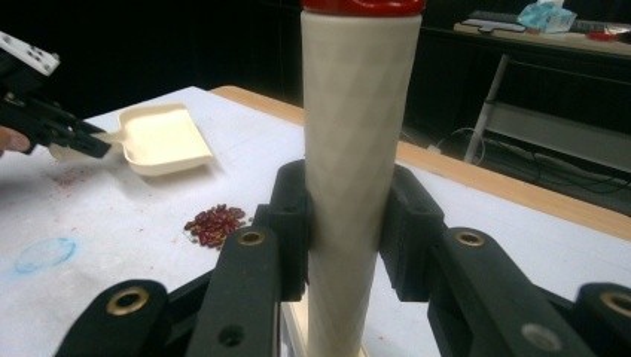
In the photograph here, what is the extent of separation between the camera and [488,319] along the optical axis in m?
0.05

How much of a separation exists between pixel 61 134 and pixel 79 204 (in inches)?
3.25

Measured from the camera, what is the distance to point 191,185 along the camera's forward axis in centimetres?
41.7

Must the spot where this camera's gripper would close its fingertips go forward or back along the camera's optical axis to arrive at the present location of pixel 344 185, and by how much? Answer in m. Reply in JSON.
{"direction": "back", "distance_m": 0.034}

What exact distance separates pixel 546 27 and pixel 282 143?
3.439ft

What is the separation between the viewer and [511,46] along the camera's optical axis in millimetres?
942

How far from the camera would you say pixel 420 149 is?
55.2cm

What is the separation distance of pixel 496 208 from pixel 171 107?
49.5 centimetres

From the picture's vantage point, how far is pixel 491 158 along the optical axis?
6.105 feet

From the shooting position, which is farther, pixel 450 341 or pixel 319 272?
pixel 319 272

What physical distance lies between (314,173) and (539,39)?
46.78 inches

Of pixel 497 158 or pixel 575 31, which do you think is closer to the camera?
pixel 575 31

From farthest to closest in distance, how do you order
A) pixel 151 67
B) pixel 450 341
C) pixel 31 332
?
pixel 151 67 → pixel 31 332 → pixel 450 341

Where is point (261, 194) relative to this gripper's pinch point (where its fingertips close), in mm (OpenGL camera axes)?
(-76, -13, -295)

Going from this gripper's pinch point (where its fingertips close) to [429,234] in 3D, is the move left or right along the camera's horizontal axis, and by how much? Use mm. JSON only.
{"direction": "right", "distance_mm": 18}

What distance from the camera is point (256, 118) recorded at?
1.931ft

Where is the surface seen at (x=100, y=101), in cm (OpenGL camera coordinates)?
(-75.9, 27.0, -113.7)

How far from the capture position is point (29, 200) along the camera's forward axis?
0.38 m

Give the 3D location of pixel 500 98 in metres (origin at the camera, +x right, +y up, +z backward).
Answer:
(0.865, 0.370, -1.498)

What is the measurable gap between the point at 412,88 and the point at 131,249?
182.1cm

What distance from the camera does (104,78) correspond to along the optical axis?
44.22 inches

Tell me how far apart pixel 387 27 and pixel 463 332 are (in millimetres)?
63

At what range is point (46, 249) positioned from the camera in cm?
32.1

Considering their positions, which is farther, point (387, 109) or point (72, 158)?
point (72, 158)

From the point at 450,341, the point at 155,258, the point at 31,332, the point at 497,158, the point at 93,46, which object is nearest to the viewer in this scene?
the point at 450,341

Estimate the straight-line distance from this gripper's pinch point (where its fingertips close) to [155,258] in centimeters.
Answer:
27.4

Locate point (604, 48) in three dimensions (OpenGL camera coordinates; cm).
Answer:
(79.5, 35.7, -88.3)
